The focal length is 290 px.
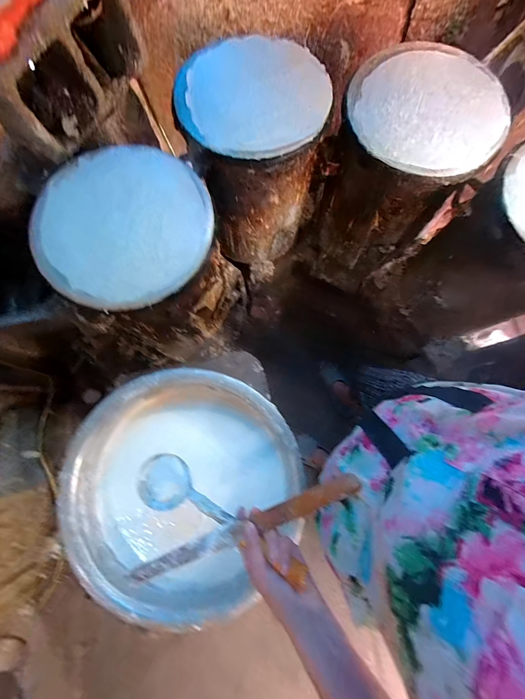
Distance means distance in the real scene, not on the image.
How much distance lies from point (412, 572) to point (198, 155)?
0.859m

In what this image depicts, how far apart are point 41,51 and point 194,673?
2116mm

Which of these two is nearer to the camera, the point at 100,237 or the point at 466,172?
the point at 100,237

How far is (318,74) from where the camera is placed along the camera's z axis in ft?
2.409

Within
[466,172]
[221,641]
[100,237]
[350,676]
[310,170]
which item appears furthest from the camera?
[221,641]

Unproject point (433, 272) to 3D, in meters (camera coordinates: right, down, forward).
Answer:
(0.563, -0.252, 0.970)

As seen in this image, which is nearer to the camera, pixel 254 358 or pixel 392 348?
pixel 254 358

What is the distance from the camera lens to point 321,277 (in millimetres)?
1318

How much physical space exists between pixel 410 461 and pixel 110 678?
5.528ft

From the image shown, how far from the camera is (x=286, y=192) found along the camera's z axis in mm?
848

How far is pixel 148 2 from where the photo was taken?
2.748 feet

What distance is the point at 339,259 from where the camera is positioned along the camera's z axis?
116.0 centimetres

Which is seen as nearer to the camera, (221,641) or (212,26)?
(212,26)

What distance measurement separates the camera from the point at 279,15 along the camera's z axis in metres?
0.882

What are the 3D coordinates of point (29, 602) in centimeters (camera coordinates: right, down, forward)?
(-90.9, 99.1, 115.2)

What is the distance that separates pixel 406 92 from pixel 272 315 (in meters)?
0.925

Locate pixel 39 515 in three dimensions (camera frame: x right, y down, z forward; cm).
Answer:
(-92.4, 69.0, 122.3)

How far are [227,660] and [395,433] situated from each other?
1425mm

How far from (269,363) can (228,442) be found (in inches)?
26.90

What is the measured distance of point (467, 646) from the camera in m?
0.185

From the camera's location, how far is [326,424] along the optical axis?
1.300m

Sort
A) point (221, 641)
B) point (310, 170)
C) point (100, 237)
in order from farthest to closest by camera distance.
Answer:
point (221, 641) > point (310, 170) > point (100, 237)

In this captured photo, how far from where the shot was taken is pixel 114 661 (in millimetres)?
1220
